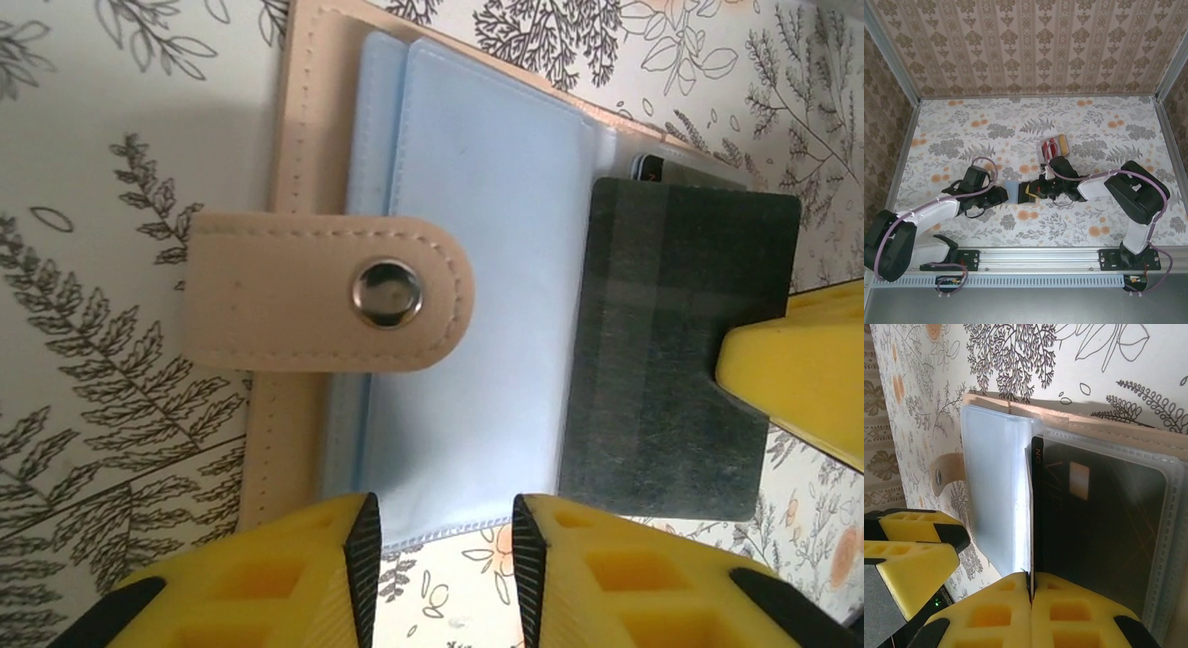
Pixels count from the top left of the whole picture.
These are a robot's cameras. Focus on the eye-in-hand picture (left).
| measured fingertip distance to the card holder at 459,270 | 0.046 meters |
